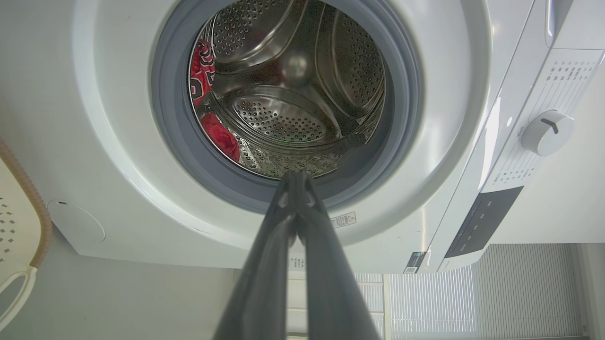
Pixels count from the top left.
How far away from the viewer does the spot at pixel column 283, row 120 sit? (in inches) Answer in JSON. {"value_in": 29.0}
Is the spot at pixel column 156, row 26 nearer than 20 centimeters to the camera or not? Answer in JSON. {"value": false}
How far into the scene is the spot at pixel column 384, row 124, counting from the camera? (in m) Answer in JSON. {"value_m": 0.329}
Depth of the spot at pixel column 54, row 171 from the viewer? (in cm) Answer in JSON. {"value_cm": 36.1}
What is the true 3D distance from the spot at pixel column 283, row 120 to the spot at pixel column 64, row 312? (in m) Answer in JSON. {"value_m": 0.698}
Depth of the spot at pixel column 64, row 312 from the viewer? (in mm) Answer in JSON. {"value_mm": 476}
